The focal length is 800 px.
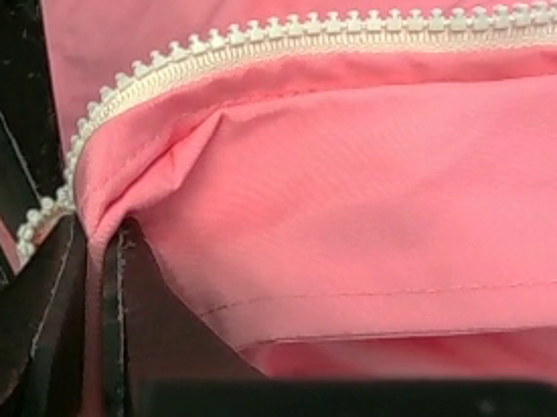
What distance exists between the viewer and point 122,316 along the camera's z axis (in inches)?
3.73

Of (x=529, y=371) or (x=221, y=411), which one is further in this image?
(x=529, y=371)

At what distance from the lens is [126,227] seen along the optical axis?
0.135 metres

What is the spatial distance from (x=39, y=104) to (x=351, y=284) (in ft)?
0.231

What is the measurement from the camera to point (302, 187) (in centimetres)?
14.8

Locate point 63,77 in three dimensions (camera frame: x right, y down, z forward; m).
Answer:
(-0.076, -0.046, 0.273)

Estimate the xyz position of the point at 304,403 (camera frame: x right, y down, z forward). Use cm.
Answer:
(0.1, 0.8, 3.5)

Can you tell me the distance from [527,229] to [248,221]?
5.0 centimetres

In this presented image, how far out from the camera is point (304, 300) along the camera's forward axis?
5.77 inches

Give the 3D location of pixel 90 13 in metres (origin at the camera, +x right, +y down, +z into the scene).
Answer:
(-0.071, -0.074, 0.289)

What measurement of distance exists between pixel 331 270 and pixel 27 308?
67 millimetres

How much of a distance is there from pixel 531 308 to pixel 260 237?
4.9cm

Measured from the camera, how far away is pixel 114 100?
13.2 centimetres

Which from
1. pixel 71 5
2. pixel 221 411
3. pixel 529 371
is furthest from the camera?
pixel 71 5

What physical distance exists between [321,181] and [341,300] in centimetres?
2.2

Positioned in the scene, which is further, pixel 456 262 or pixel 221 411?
pixel 456 262

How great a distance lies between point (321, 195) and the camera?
0.148 m

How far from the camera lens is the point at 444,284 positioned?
149 mm

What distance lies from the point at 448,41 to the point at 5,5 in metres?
0.084

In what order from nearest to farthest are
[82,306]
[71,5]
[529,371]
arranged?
[82,306] → [529,371] → [71,5]

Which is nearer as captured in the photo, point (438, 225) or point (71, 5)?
point (438, 225)

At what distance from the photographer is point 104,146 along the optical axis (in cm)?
13.0

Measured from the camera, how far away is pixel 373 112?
0.149 meters
